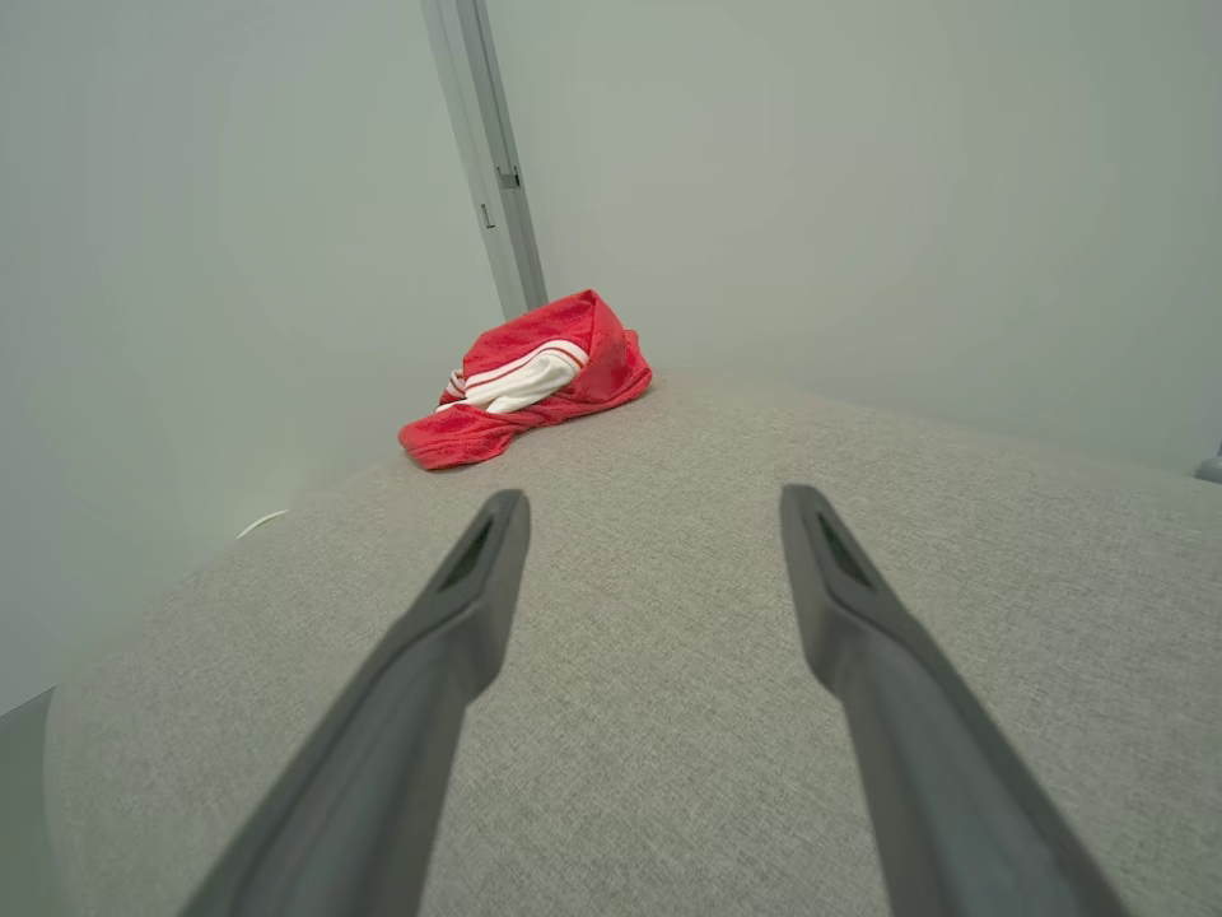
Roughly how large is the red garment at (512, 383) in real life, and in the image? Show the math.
True span ≈ 19.6 cm
Edges: (401, 429), (634, 333)
Span in pixels = sqrt((634 - 401)^2 + (429 - 333)^2) = 252 px
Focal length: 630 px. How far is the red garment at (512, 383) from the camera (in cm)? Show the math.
Depth = focal length * true span / span in pixels = 630 * 19.6 / 252 = 49.0 cm
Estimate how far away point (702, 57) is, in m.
0.727
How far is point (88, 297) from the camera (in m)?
0.690
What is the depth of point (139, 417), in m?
0.751
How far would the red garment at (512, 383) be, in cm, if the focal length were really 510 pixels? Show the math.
Depth = focal length * true span / span in pixels = 510 * 19.6 / 252 = 39.7 cm
